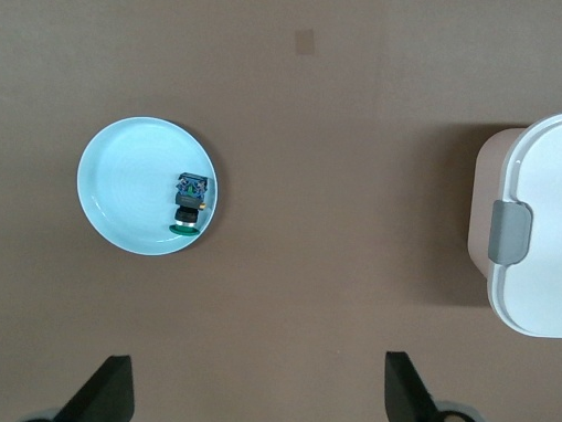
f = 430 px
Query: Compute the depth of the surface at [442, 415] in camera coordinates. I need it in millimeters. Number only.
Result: 109
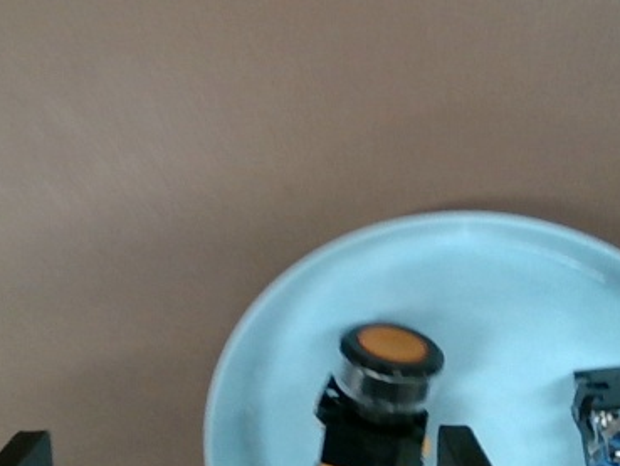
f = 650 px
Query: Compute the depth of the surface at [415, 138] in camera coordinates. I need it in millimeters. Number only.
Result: 218
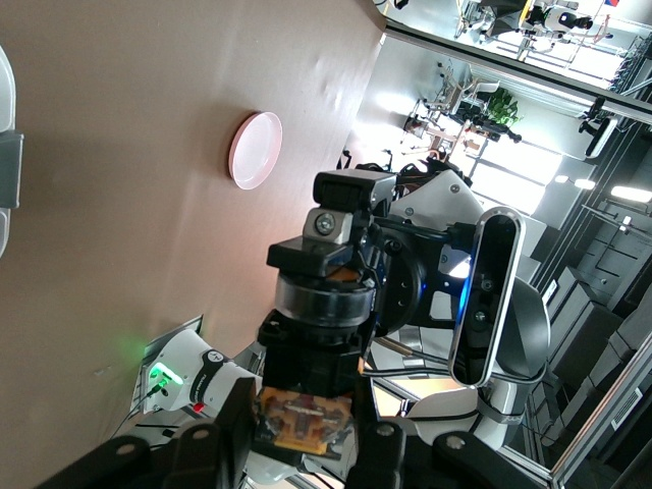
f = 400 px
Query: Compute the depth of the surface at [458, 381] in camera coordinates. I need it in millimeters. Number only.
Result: 237
